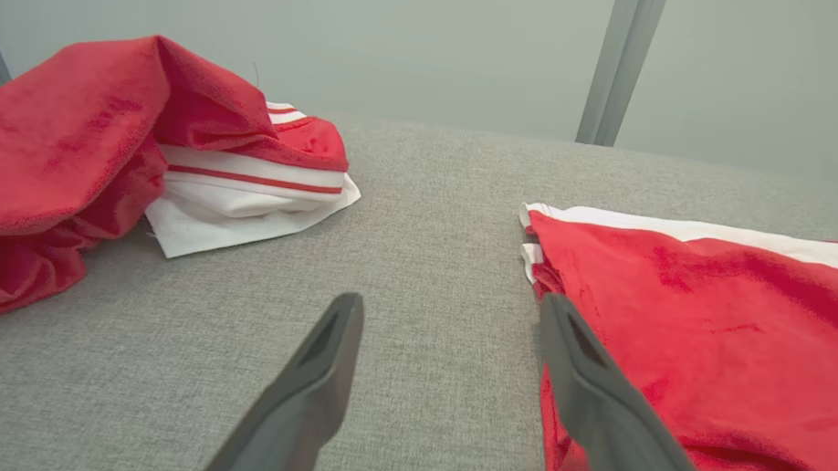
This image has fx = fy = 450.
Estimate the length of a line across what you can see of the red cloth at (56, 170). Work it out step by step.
True span ~ 8.3 cm
Edges: (16, 79), (91, 247)
Span in pixels = sqrt((91 - 16)**2 + (247 - 79)**2) = 184 px
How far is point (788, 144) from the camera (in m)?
0.667
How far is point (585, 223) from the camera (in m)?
0.266
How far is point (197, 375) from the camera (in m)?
0.181
